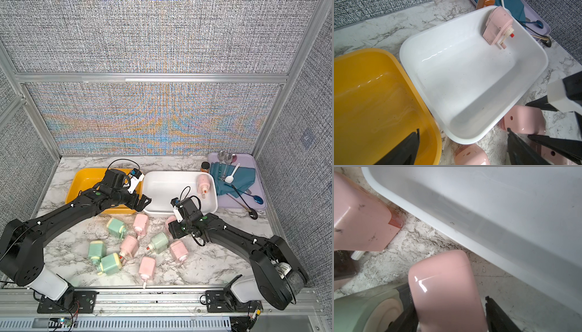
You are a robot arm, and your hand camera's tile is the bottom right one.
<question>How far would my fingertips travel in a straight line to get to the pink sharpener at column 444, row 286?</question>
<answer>1.3 inches</answer>
